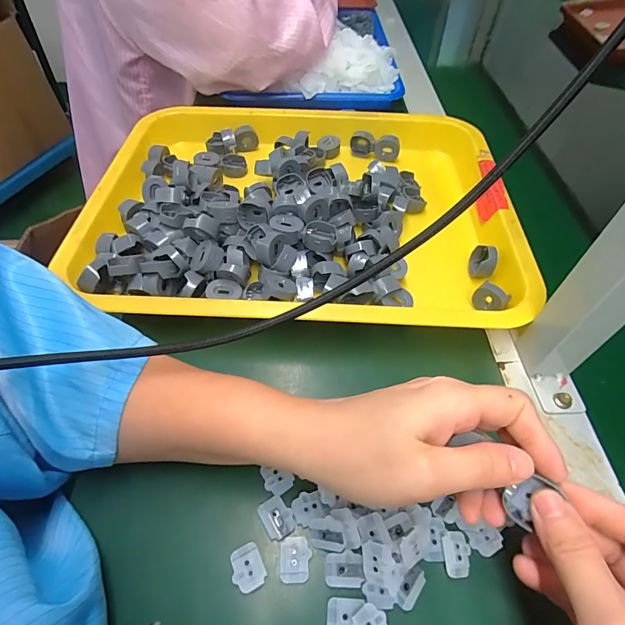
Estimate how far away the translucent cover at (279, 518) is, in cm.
22.7
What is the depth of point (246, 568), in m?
0.209
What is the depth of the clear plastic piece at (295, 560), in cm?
21.4
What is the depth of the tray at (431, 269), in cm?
37.5
